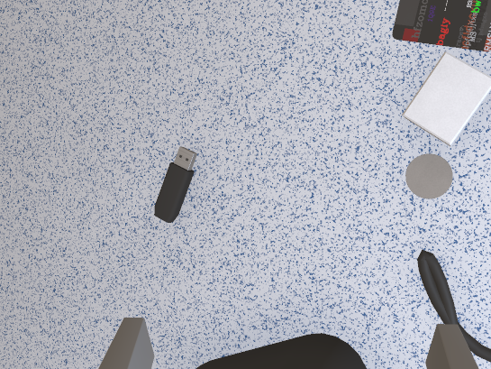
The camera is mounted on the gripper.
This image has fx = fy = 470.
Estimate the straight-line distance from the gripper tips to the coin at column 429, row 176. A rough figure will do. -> The gap is 16 cm.
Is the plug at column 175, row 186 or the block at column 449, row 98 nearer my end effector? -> It's the block.
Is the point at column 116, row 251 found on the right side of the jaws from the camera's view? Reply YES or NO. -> NO.
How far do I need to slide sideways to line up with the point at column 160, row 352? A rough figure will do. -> Something like 9 cm to the left.
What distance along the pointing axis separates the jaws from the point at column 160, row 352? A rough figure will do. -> The point at column 160, row 352: 11 cm.
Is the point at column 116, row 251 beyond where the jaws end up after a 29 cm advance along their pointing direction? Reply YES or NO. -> NO.
